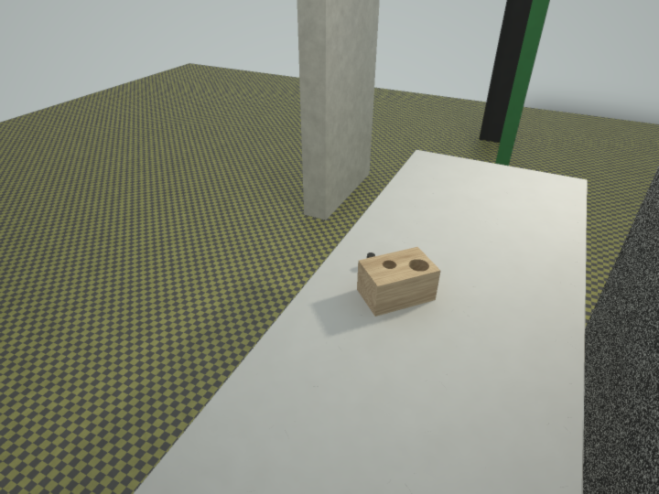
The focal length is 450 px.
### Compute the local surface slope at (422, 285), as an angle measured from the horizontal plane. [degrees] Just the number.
90

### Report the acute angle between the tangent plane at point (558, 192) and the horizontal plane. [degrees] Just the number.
0

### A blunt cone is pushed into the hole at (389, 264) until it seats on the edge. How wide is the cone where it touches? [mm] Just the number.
28

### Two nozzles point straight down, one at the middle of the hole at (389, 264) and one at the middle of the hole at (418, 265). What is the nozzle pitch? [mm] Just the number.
57

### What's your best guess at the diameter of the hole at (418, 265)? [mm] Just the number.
40

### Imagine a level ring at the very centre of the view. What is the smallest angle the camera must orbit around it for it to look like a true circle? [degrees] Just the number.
55

